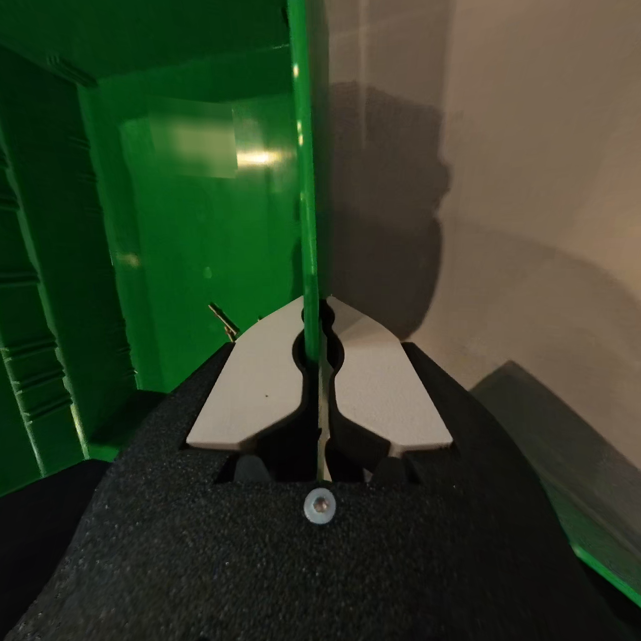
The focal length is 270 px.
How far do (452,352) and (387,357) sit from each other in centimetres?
15.2

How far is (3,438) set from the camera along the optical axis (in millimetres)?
167

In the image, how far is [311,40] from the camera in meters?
0.08

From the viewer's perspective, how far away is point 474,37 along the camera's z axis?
0.16 m

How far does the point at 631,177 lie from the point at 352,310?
0.20m

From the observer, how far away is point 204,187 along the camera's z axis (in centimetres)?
18.9

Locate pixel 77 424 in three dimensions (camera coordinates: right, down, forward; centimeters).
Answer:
(-18.5, 7.9, 20.5)

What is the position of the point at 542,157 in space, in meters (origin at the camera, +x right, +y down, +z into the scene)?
(0.139, -0.102, 0.168)

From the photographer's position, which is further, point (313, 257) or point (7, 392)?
point (7, 392)

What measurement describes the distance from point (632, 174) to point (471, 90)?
109mm

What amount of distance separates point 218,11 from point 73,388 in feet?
0.83

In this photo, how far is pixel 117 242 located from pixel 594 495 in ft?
1.44

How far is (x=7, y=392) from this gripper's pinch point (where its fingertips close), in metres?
0.20

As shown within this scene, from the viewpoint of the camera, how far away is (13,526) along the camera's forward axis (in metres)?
0.26

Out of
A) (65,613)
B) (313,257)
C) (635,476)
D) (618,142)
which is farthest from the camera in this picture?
(635,476)

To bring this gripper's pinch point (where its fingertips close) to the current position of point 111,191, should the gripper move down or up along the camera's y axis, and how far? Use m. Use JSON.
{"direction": "up", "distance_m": 0.087}

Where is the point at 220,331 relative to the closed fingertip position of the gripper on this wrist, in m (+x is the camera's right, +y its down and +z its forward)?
(-0.082, 0.019, 0.076)

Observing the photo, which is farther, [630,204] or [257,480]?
[630,204]

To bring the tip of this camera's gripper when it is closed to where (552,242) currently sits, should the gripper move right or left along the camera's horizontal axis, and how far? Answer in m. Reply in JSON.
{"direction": "right", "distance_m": 0.155}

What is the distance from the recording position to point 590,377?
0.649 ft

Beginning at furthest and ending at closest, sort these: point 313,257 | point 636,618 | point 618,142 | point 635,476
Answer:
point 635,476, point 636,618, point 618,142, point 313,257

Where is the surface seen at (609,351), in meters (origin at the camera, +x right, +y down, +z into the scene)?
(0.205, 0.022, 0.190)

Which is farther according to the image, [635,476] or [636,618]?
[635,476]

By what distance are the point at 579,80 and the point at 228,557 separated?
265mm

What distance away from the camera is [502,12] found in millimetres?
153

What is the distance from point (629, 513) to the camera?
22.0cm

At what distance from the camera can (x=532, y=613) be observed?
0.122 ft
